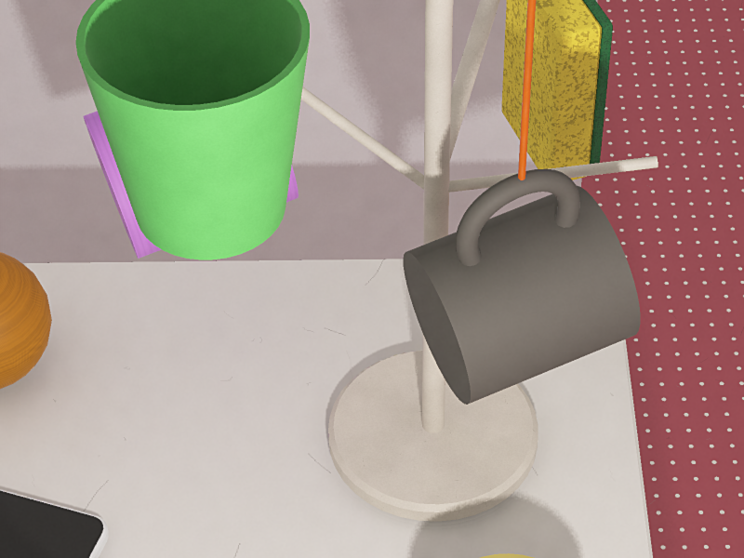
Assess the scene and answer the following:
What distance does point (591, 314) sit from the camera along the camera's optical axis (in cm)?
84.1

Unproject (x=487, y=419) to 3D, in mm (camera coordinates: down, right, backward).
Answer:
(78, 64, -1067)

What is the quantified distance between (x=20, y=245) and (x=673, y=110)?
930mm

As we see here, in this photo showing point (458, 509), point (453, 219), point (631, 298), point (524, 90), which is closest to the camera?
point (524, 90)

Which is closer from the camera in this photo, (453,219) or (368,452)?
(368,452)

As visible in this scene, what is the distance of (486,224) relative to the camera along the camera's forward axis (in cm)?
85.6

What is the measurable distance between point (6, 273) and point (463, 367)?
13.39 inches

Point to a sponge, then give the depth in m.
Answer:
(559, 79), 1.033 m

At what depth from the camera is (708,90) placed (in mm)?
2217

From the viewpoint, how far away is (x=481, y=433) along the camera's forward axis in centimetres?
106.1

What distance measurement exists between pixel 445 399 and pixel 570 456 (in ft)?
0.25

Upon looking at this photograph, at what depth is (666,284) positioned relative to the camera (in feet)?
6.58

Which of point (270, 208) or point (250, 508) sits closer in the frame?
point (270, 208)

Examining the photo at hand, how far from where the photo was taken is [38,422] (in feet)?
3.57

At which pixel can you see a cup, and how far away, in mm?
[207, 150], 688 mm

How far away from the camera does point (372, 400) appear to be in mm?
1078

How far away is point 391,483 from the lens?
1.04 metres

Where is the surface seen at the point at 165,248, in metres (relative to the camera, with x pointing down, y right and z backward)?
(-0.012, -0.080, -0.744)

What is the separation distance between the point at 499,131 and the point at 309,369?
1.264 feet
